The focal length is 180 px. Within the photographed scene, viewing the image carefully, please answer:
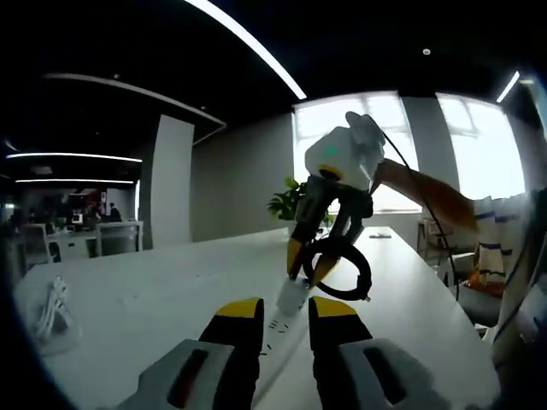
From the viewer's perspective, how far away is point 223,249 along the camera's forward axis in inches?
32.99

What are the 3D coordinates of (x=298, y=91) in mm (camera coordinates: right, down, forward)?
(226, -1641, 1999)

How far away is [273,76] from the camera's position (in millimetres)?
2094

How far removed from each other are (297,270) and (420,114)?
277.6cm

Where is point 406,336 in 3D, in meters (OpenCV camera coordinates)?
(0.166, 0.162, 0.155)

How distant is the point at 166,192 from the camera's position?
2.31m

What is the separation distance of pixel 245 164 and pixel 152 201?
1.65 metres

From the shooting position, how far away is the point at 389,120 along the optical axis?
1914mm

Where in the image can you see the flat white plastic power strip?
(289, 309)

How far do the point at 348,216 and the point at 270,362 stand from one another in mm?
197

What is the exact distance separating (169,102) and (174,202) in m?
1.59

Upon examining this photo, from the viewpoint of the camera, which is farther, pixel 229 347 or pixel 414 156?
pixel 414 156

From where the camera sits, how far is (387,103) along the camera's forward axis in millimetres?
1893

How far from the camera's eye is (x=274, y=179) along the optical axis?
2733mm

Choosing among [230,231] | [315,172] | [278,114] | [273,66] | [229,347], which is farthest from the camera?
[230,231]

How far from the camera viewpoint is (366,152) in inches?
6.09

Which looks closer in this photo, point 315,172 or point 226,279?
point 315,172

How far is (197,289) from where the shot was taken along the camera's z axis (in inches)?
14.22
